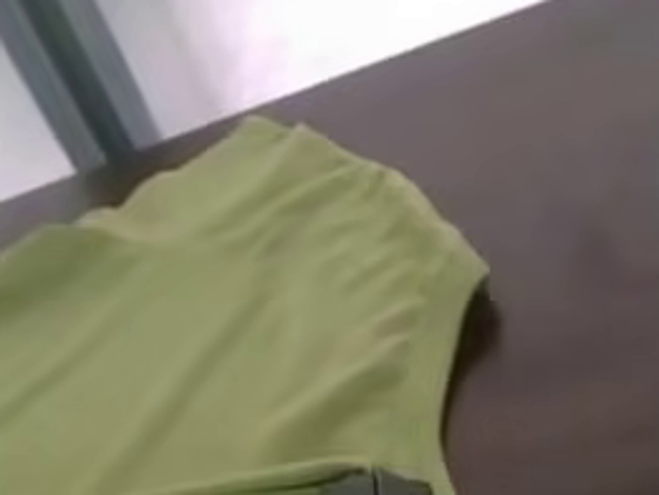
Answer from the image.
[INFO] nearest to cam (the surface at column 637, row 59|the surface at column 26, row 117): surface at column 637, row 59
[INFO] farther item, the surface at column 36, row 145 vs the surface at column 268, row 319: surface at column 36, row 145
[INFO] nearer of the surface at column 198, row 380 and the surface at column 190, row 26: surface at column 198, row 380
